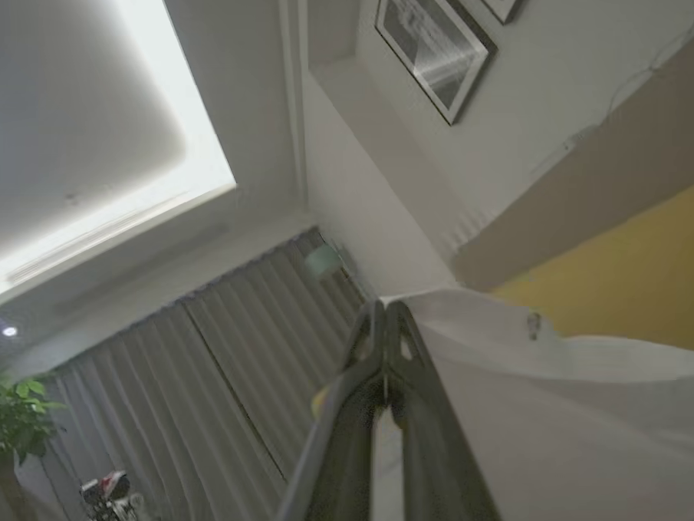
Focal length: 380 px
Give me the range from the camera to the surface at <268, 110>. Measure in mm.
2503 millimetres.

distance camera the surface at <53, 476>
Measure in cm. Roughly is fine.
304 centimetres.

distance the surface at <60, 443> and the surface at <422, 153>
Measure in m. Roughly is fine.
3.68 metres.

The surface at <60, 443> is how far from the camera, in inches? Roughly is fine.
125 inches.

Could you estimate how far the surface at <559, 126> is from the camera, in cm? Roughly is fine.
120 centimetres.

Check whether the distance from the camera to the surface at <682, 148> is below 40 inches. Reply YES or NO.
YES.

